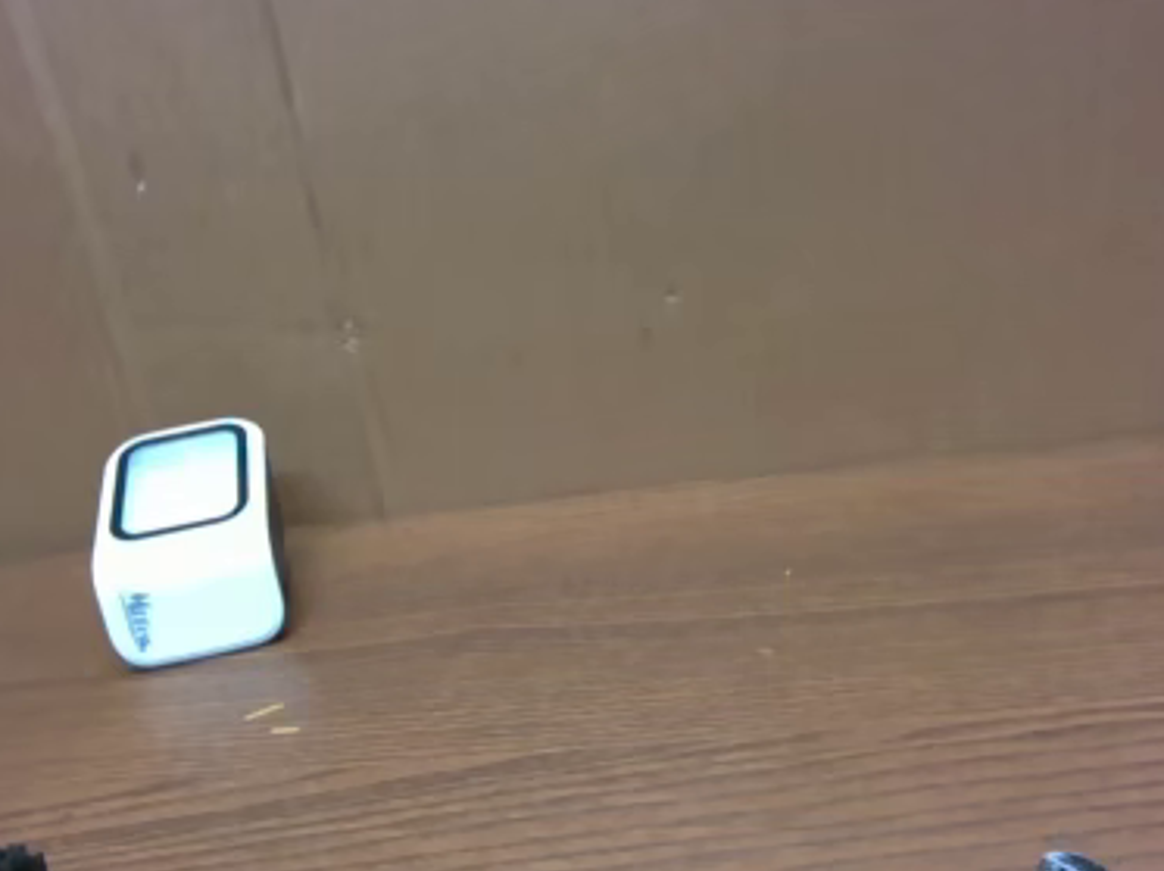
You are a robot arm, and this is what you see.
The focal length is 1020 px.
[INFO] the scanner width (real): 0.092 m
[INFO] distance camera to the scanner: 0.510 m
